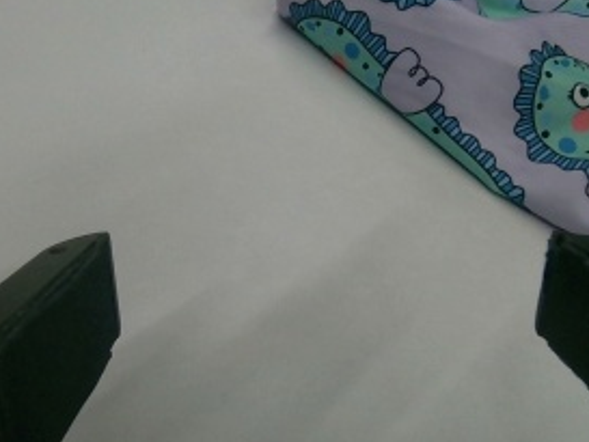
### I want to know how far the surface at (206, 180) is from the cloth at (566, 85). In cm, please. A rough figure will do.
distance from the surface at (206, 180) to the cloth at (566, 85) is roughly 13 centimeters

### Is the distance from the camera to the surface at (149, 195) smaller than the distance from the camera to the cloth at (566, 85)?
Yes

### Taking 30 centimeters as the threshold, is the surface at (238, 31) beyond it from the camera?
No

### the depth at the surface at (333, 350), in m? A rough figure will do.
In camera coordinates, the surface at (333, 350) has a depth of 0.13 meters.

